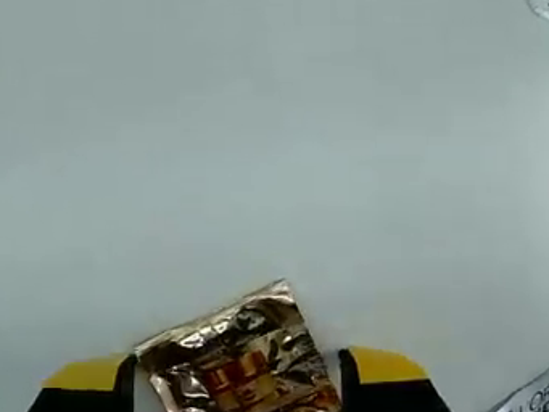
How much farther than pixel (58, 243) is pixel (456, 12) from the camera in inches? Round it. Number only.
2
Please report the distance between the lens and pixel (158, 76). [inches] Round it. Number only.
5
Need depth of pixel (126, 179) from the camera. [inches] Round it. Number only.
5
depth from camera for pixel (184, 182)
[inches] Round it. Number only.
5
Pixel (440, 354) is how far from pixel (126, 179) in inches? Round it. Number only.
6
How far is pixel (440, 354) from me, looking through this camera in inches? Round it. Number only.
5
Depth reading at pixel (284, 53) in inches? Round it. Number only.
6
